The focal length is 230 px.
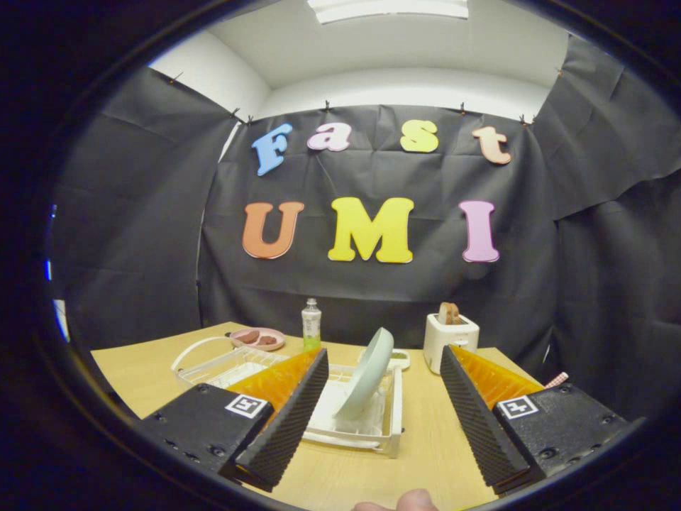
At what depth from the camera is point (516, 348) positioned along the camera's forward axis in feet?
2.171

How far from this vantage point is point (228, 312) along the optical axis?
97.5 centimetres

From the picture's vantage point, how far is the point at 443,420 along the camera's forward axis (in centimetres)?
27.0

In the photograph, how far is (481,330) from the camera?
723mm

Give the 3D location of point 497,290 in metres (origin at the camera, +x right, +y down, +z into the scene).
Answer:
(0.603, 0.158, 0.727)

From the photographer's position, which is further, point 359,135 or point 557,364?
point 359,135

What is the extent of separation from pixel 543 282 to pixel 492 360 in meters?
0.474

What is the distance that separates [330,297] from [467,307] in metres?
0.533

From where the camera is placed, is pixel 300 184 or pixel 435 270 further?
pixel 300 184

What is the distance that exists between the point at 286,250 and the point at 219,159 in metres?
0.832

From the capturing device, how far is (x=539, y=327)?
2.085 feet

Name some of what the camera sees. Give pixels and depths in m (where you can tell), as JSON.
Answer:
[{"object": "white dish rack", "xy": [384, 419], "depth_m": 0.303}, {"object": "small bottle", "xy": [311, 323], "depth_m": 0.640}, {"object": "small dish", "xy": [398, 358], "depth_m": 0.601}, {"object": "pale green plate", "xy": [368, 372]}, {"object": "clear wire-handled basket", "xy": [224, 364]}]

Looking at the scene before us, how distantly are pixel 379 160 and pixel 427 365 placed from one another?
0.904 m

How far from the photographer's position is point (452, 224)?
0.798m

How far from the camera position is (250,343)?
2.186ft

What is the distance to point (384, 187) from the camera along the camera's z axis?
2.866 feet

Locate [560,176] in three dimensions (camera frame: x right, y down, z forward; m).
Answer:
(0.906, -0.418, 0.567)
